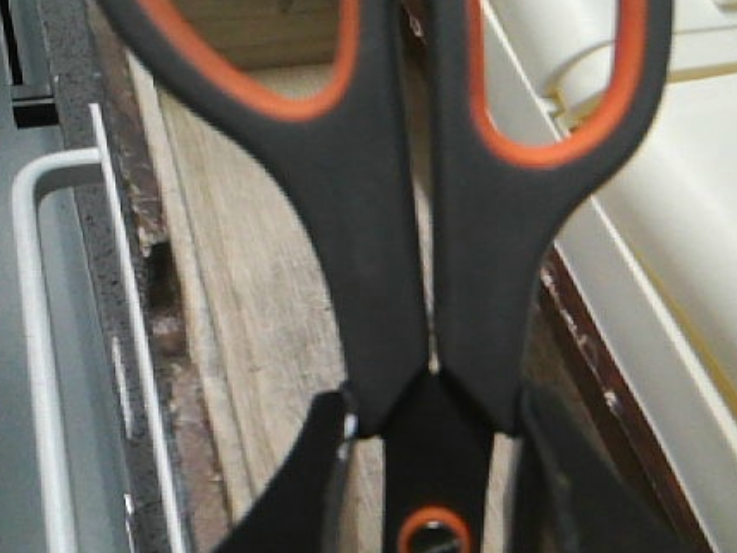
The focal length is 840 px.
- Less than 19 in between the lens and point column 670, row 131?
- yep
- I need to know which of point column 724, row 228 and point column 176, row 248 is farther from the camera.
- point column 176, row 248
- Please report the distance between the lens and point column 371, row 515.
- about 5 in
